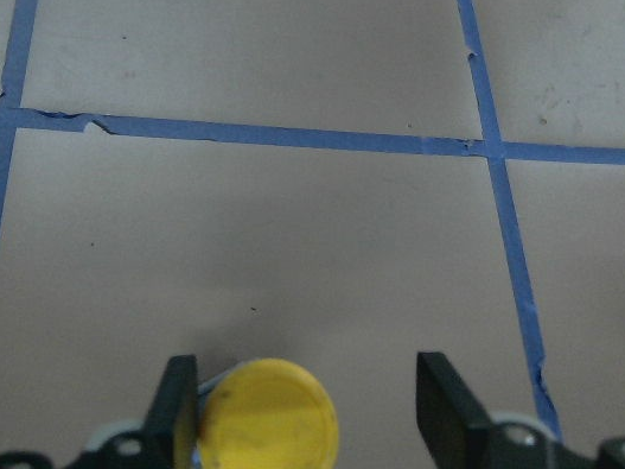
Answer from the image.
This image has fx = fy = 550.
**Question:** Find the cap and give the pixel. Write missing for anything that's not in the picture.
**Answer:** x=267, y=419

